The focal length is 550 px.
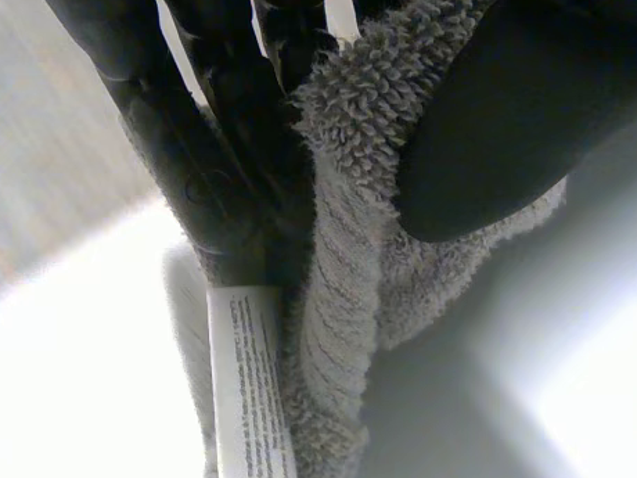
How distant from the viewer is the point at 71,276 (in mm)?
601

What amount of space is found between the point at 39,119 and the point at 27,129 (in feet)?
0.049

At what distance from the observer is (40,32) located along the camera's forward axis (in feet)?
1.706

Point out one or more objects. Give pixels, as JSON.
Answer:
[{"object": "terry towel", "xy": [367, 254]}, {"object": "white care label", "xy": [251, 406]}]

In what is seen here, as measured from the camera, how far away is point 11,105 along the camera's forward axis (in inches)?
21.00

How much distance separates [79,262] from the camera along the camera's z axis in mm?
598

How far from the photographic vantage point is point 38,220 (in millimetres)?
574

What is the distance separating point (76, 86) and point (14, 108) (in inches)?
2.32

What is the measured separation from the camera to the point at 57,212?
0.576m

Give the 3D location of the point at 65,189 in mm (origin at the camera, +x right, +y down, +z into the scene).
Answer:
(-253, -50, 570)

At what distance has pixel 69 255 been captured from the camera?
23.35 inches

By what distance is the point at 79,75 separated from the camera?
1.771ft

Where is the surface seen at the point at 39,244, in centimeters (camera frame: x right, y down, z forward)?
(-28.4, 0.6, 58.1)
